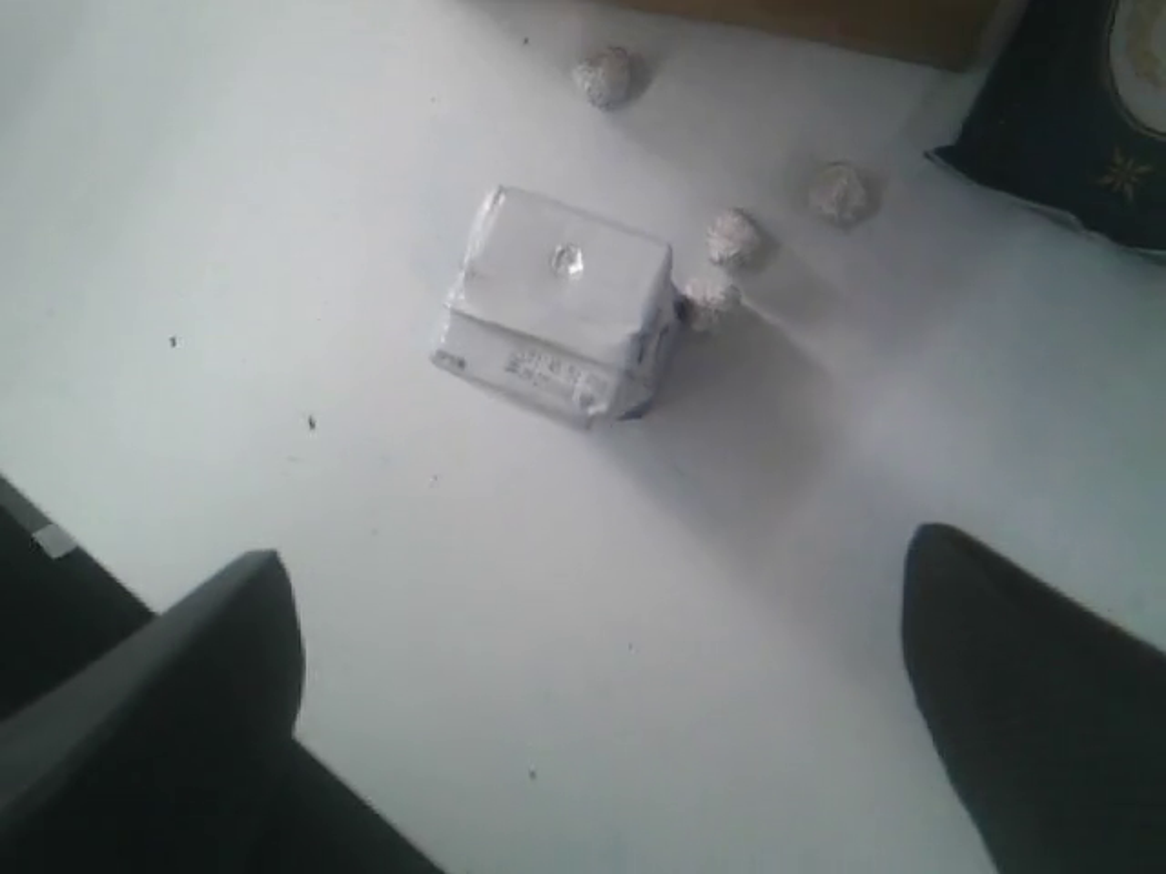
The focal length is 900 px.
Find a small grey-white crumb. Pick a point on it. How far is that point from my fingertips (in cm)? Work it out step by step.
Where the fingertips would meet: at (592, 650), depth ≈ 12.0 cm
Small grey-white crumb: at (605, 73), depth ≈ 30.7 cm
Forward = object depth - fingertip depth = 30.7 - 12.0 = 18.7 cm
Right of the fingertips ≈ 0.7 cm
Down from the fingertips ≈ -14.4 cm
Distance = √(forward² + right² + down²) = √(18.7² + 0.7² + (-14.4)²) = 23.6 cm
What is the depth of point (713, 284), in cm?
29.6
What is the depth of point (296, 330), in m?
0.318
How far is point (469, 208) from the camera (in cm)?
31.2
